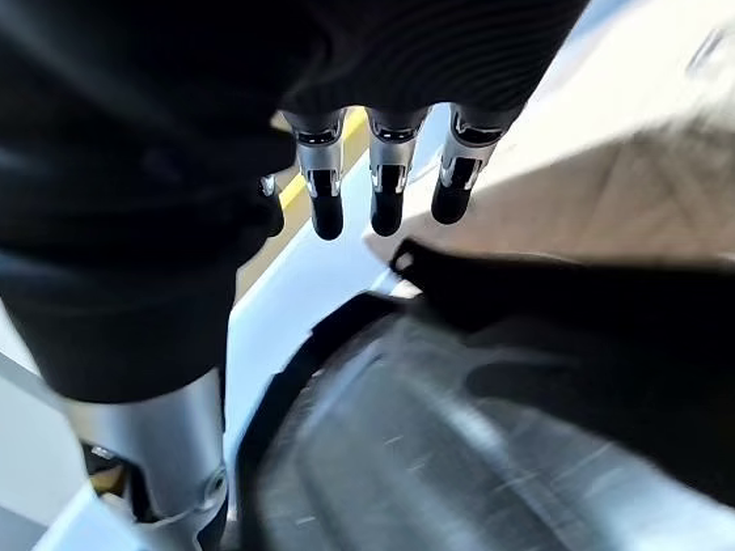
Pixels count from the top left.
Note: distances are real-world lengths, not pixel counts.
A straight line from the spot at pixel 625,385 to the spot at pixel 267,174 would be 16.6cm long.
The distance between the camera and the spot at pixel 267,174 comes out to 6.1cm.
As far as I can tell, the spot at pixel 471,496 is 16.5cm from the camera.
The distance from the camera to the spot at pixel 529,522 is 14.4cm.
